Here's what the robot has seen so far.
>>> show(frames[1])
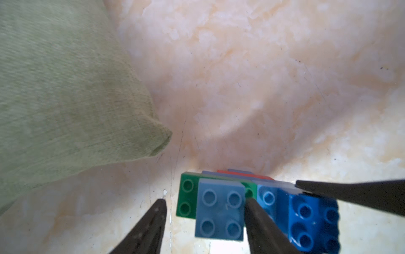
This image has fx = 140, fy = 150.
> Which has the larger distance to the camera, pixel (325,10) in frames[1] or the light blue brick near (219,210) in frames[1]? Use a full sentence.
When pixel (325,10) in frames[1] and the light blue brick near (219,210) in frames[1] are compared by camera distance, the farther is pixel (325,10) in frames[1].
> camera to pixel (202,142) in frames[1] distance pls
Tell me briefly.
Pixel (202,142) in frames[1] is at a depth of 19.8cm.
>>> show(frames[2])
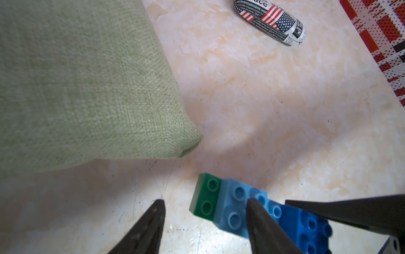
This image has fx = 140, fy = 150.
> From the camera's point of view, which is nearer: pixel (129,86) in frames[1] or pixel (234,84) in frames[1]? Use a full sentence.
Of pixel (129,86) in frames[1] and pixel (234,84) in frames[1], nearest the camera position is pixel (129,86) in frames[1].
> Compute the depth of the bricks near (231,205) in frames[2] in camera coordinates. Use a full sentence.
In camera coordinates, the bricks near (231,205) in frames[2] has a depth of 10.3cm.
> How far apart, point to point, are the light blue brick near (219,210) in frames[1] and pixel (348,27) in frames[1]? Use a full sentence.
The estimated distance from pixel (348,27) in frames[1] to the light blue brick near (219,210) in frames[1] is 29.5cm.
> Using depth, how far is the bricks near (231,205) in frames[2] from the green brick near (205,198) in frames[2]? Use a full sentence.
As the crow flies, the bricks near (231,205) in frames[2] to the green brick near (205,198) in frames[2] is 2.2cm.
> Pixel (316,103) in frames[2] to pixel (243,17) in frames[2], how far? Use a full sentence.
Taking depth into account, pixel (316,103) in frames[2] and pixel (243,17) in frames[2] are 21.6cm apart.
